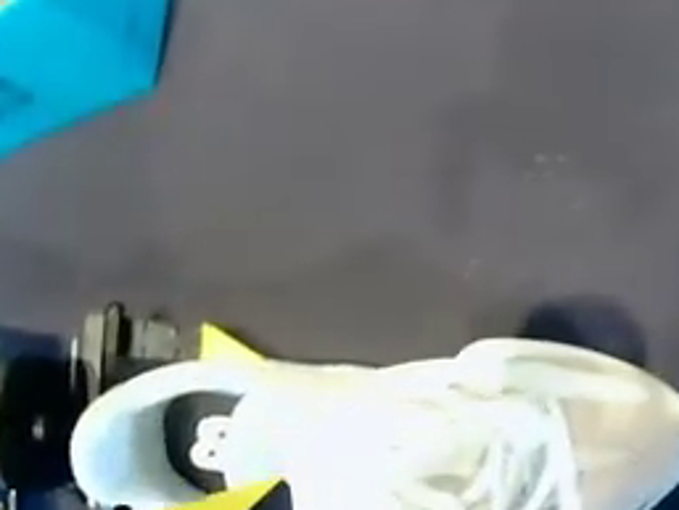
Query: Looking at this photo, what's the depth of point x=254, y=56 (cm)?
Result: 36.5
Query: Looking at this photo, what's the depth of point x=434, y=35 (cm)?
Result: 32.7
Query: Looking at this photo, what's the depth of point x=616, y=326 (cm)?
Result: 26.3
